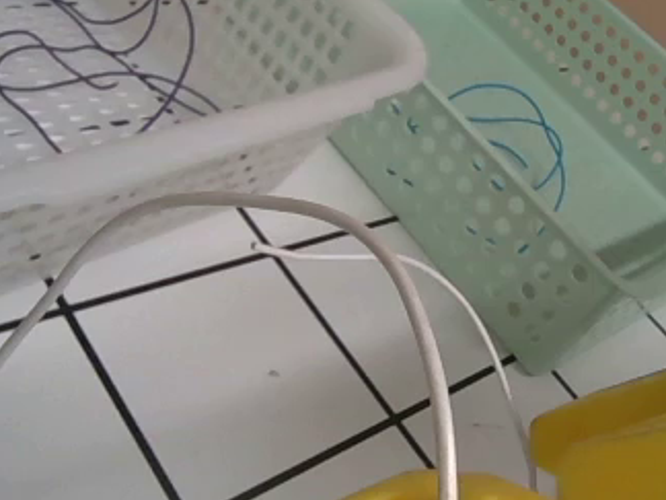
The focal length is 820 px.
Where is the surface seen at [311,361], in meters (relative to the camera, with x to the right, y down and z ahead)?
(-0.009, 0.048, 0.359)

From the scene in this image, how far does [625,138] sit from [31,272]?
1.410ft

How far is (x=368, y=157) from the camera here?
44.5 cm

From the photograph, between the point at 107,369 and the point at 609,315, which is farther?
the point at 609,315

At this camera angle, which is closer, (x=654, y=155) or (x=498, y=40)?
(x=654, y=155)

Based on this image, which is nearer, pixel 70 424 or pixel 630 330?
pixel 70 424

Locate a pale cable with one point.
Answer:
[206, 202]

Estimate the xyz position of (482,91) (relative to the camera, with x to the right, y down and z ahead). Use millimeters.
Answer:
(107, -114, 574)

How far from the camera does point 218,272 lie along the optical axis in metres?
0.38

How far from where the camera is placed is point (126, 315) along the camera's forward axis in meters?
0.34

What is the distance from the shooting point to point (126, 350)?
0.33 meters

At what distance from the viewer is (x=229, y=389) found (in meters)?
0.34

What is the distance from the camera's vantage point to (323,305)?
383 mm

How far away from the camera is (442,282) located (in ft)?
1.33

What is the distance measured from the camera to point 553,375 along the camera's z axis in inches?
15.93

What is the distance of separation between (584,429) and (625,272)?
0.26m

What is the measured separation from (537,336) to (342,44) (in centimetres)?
16.8

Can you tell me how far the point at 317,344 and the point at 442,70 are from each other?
27.9 centimetres
